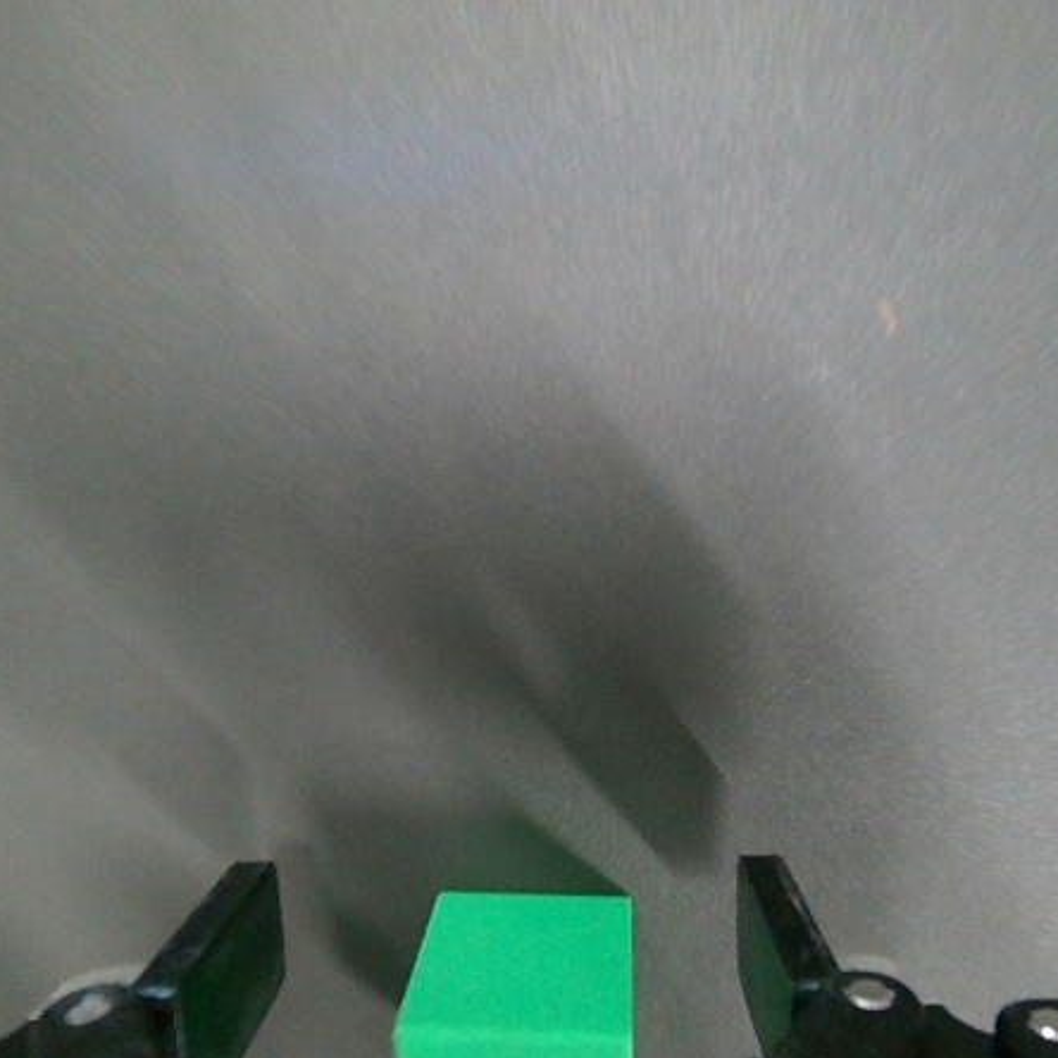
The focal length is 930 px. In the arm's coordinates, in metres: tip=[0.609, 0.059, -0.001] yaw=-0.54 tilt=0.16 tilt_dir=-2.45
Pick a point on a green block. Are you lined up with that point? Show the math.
Green block: pixel (511, 1037)
Going straight down, the gripper lands at: (511, 931)
Error right in the image ≈ 0.004 m
Error up in the image ≈ 0.008 m, after correcting for the viewing angle (in raw pixels, the point is below the landing spot)
Image right, in the arm's axes = (cos(yaw), sin(yaw)) = (cos(-0.54), sin(-0.54)) = (0.858, -0.514)
Image up, in the arm's axes = (-sin(yaw), cos(yaw)) = (0.514, 0.858)
Move = error right · image right + error up · image up = 0.004 · (0.858, -0.514) + 0.008 · (0.514, 0.858) = (0.008, 0.005) m
Goal = tip + move = (0.609, 0.059) + (0.008, 0.005) = (0.617, 0.064) m
Length of the move = √(0.008² + 0.005²) = 0.009 m
Lined up (within 0.02 m)? 0.009 < 0.02, so yes
